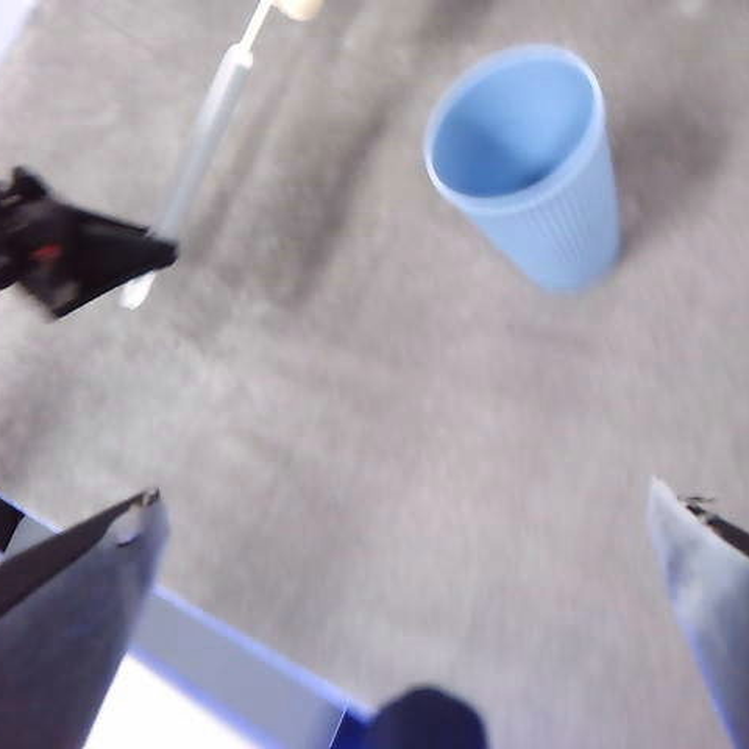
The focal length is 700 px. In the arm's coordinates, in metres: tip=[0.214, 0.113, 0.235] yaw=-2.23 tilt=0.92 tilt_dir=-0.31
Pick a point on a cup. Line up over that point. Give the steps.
Cup: pixel (528, 164)
Spot straight below the gripper: (613, 643)
Gap right in the image ≈ -0.008 m
Gap up in the image ≈ 0.238 m
Image right, in the arm's axes = (cos(yaw), sin(yaw)) = (cos(-2.23), sin(-2.23)) = (-0.612, -0.790)
Image up, in the arm's axes = (-sin(yaw), cos(yaw)) = (0.790, -0.612)
Move = gap right · image right + gap up · image up = -0.008 · (-0.612, -0.790) + 0.238 · (0.790, -0.612) = (0.193, -0.139) m
Target = tip + move = (0.214, 0.113) + (0.193, -0.139) = (0.407, -0.026) m
Distance to move = √(0.193² + (-0.139)²) = 0.238 m
Already lined up (within 0.02 m)? 0.238 ≥ 0.02, so no
